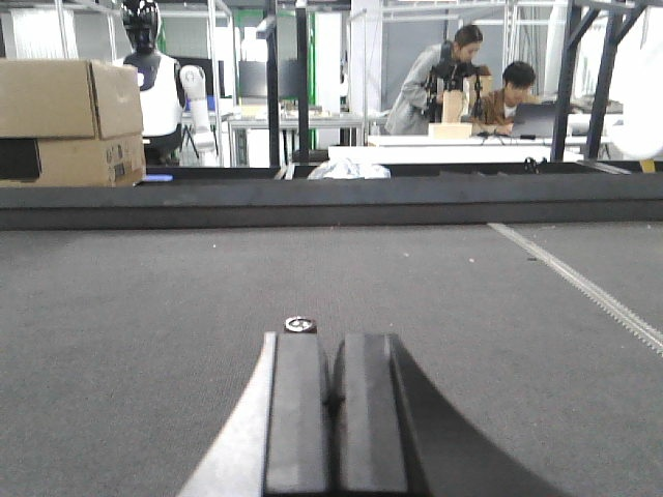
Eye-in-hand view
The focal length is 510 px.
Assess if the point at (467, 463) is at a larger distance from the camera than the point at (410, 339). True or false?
False.
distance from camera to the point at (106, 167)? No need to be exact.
The point at (106, 167) sits about 94 cm away.
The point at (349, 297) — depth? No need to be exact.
Roughly 61 cm.
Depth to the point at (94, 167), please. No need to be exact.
Maybe 93 cm.
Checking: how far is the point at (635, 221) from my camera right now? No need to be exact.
92 cm.
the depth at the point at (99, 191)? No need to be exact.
Roughly 90 cm.
